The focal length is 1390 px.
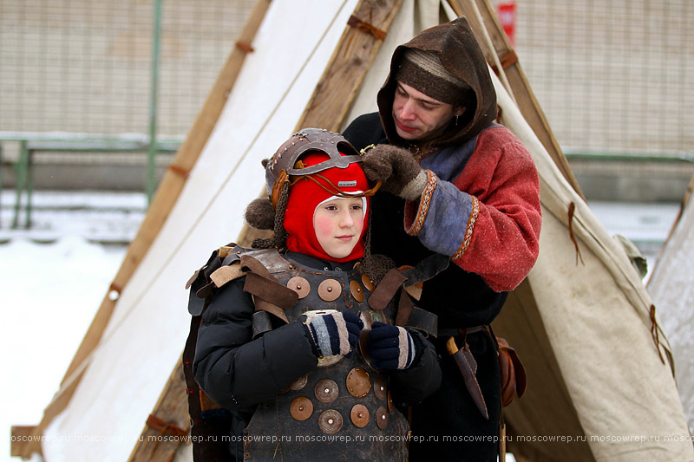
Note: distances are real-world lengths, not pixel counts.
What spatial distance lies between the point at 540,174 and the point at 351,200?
1688mm

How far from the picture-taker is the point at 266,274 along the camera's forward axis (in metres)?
3.33

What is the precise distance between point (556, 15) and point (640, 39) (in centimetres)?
126

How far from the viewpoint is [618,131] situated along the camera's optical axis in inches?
777

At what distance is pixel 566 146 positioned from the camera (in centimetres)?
1975

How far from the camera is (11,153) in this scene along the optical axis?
17000 millimetres

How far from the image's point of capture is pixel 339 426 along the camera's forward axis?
329cm

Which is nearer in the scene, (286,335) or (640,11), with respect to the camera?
(286,335)

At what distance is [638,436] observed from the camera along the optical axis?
16.6 feet

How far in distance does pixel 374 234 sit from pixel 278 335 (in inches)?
44.2

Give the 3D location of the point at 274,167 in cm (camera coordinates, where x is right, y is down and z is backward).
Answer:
(-19, -16, -359)

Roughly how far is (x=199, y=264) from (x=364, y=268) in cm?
214

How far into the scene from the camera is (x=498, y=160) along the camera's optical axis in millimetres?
3812

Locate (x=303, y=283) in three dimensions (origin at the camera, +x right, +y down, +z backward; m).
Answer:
(-0.11, 0.13, -3.42)

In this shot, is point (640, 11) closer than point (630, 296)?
No

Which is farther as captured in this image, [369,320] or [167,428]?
[167,428]

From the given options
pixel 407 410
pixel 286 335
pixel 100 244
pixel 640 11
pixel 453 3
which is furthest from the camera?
pixel 640 11

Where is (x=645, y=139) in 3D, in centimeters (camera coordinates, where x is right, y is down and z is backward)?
(426, -131, -1986)

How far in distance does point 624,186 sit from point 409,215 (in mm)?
15029

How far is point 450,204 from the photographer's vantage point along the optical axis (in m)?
3.43

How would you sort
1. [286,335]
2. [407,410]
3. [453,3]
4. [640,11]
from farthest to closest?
[640,11], [453,3], [407,410], [286,335]

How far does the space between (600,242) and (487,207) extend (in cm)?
170

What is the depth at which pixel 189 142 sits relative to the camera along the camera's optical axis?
7699 mm
